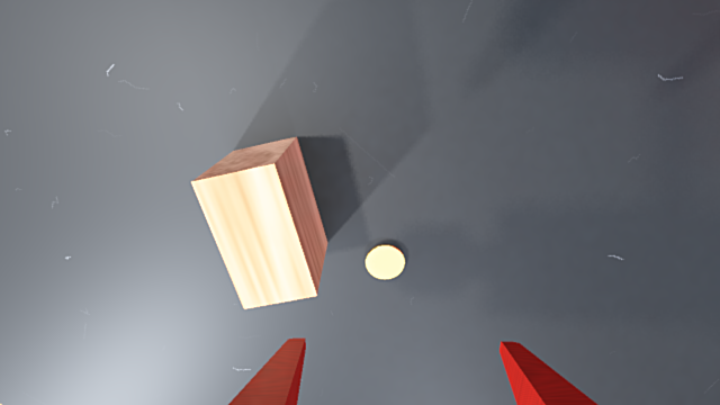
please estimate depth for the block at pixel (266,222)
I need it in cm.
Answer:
12.3cm, roughly.
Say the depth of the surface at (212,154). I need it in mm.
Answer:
About 156mm.
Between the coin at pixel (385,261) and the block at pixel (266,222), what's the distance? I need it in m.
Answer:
About 0.068m apart.
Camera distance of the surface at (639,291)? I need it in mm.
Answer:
About 178mm from the camera.
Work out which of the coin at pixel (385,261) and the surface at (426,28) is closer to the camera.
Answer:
The surface at (426,28) is in front.
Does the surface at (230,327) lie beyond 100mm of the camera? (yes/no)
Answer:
yes
